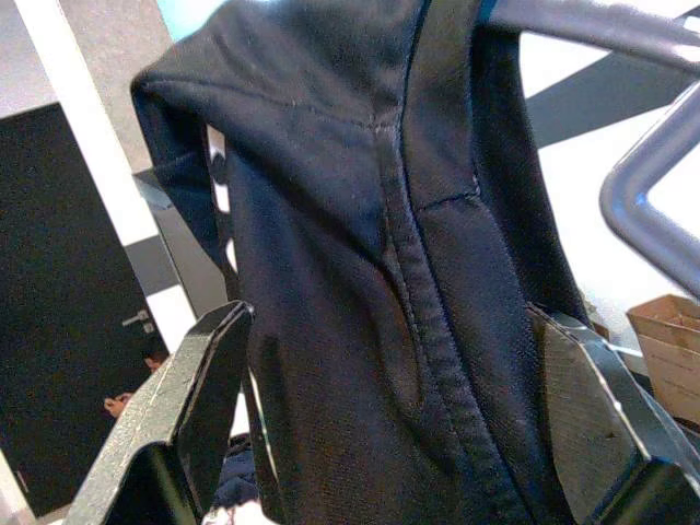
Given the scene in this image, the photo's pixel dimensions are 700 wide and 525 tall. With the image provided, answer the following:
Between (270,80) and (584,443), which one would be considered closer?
(584,443)

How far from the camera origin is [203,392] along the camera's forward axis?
78mm

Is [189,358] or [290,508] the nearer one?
[189,358]

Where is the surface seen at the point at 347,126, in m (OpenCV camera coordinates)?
(-0.001, -0.033, 0.108)

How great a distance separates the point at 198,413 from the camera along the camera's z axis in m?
0.08

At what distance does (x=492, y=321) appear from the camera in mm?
93

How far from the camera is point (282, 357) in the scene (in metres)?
0.12

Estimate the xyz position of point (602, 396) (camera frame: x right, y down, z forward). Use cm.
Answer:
(4.3, 2.4, 7.5)

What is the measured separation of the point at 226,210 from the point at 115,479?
0.10 meters

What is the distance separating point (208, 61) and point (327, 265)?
0.250 feet

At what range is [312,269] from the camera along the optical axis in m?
0.12

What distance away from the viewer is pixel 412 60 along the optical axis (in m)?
0.10

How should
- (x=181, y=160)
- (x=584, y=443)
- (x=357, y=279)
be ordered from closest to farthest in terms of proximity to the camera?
(x=584, y=443) → (x=357, y=279) → (x=181, y=160)

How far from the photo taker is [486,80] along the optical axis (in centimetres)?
9.7

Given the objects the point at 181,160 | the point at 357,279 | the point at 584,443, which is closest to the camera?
the point at 584,443

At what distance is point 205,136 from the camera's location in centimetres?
14.6

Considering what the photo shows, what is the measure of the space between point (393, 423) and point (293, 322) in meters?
0.04

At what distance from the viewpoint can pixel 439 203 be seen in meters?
0.09

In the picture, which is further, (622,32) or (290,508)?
(290,508)

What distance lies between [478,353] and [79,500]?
2.91 inches

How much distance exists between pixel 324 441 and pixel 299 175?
7.0cm

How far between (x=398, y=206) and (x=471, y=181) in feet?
0.05

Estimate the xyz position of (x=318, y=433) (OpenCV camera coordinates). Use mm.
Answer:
(-9, 46, 117)
